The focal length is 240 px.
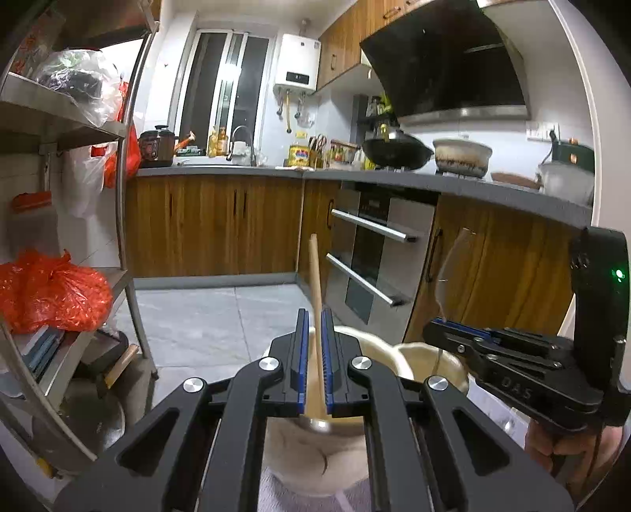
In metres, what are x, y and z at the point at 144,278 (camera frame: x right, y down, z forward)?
(-1.103, 0.133, 1.319)

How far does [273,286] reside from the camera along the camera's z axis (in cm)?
167.2

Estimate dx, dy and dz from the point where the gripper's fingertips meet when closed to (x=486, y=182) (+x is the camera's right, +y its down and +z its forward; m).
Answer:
(0.372, -0.197, 0.275)

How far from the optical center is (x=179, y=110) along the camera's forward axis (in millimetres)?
1589

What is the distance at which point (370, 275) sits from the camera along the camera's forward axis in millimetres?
893

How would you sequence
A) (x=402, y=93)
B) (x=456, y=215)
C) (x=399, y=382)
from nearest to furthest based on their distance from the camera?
(x=399, y=382) → (x=456, y=215) → (x=402, y=93)

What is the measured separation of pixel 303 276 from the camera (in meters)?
1.620

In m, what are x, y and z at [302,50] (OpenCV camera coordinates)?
(-0.087, -1.775, 1.508)

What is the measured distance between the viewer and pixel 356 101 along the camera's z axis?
5.584 feet

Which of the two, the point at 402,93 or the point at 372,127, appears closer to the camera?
the point at 402,93

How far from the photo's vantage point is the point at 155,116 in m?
1.332

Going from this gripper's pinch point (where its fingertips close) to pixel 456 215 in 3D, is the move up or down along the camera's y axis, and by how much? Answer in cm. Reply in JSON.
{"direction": "up", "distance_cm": 14.3}

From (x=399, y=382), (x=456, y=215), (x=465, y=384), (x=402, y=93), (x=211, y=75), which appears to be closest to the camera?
(x=399, y=382)

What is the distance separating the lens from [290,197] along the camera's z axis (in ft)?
5.026

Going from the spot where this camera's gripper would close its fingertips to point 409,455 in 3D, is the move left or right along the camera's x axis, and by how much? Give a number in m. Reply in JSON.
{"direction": "right", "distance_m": 0.023}

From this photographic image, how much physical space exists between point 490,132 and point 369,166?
0.850 meters

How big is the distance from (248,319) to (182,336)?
376 mm

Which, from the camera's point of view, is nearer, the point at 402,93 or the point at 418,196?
the point at 418,196

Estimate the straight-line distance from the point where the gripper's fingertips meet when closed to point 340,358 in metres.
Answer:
0.045

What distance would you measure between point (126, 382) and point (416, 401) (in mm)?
892

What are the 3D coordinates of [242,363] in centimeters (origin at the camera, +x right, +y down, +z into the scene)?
(-29.5, 44.5, 93.3)

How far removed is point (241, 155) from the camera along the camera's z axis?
174.1cm

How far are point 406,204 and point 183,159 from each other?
5.744 ft

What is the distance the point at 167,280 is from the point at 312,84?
1.882 m

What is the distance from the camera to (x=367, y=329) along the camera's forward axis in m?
0.916

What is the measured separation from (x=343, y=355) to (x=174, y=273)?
1589 mm

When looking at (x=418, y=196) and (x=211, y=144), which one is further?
(x=211, y=144)
